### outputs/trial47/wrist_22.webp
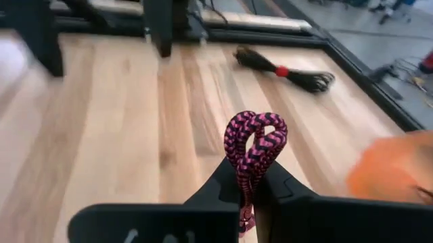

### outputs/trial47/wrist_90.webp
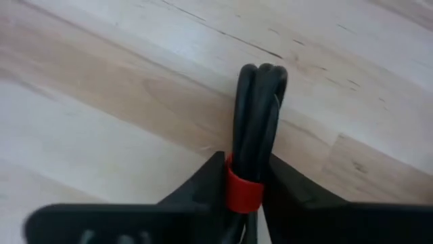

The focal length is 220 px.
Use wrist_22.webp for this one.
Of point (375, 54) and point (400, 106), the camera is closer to point (400, 106).
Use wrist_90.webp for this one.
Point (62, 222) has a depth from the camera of 34 millimeters.
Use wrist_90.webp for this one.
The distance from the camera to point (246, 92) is 91 millimeters.
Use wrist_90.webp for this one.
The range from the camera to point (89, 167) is 123 millimeters.
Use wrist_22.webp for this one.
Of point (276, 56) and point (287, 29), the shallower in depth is point (276, 56).
